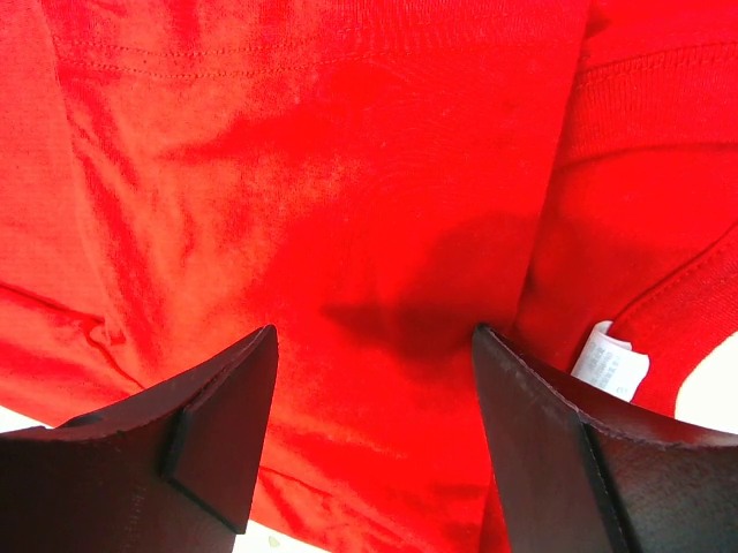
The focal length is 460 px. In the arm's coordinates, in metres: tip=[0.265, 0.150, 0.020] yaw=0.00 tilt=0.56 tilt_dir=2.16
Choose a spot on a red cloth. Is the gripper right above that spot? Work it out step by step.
Red cloth: at (367, 177)
Going straight down, the gripper lands at: (383, 324)
Gap right in the image ≈ -0.005 m
Gap up in the image ≈ 0.050 m
Image right, in the arm's axes = (cos(yaw), sin(yaw)) = (cos(0.00), sin(0.00)) = (1.000, 0.000)
Image up, in the arm's axes = (-sin(yaw), cos(yaw)) = (0.000, 1.000)
Move = gap right · image right + gap up · image up = -0.005 · (1.000, 0.000) + 0.050 · (0.000, 1.000) = (-0.005, 0.050) m
New position = tip + move = (0.265, 0.150) + (-0.005, 0.050) = (0.260, 0.200) m
Length of the move = √((-0.005)² + 0.050²) = 0.050 m
Lined up (within 0.02 m)? 0.050 ≥ 0.02, so no
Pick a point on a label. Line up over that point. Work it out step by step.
Label: at (608, 365)
Going straight down, the gripper lands at: (383, 324)
Gap right in the image ≈ 0.071 m
Gap up in the image ≈ 0.002 m
Image right, in the arm's axes = (cos(yaw), sin(yaw)) = (cos(0.00), sin(0.00)) = (1.000, 0.000)
Image up, in the arm's axes = (-sin(yaw), cos(yaw)) = (0.000, 1.000)
Move = gap right · image right + gap up · image up = 0.071 · (1.000, 0.000) + 0.002 · (0.000, 1.000) = (0.071, 0.002) m
New position = tip + move = (0.265, 0.150) + (0.071, 0.002) = (0.336, 0.152) m
Length of the move = √(0.071² + 0.002²) = 0.071 m
Lined up to begin with (within 0.02 m)? 0.071 ≥ 0.02, so no
